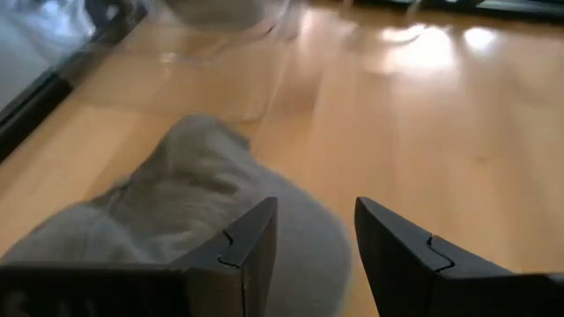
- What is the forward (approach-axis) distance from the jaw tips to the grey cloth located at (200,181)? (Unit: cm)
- About 11 centimeters
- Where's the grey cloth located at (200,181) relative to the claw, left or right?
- Left
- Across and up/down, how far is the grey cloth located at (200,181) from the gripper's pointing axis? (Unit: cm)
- Left: 8 centimeters, then down: 4 centimeters
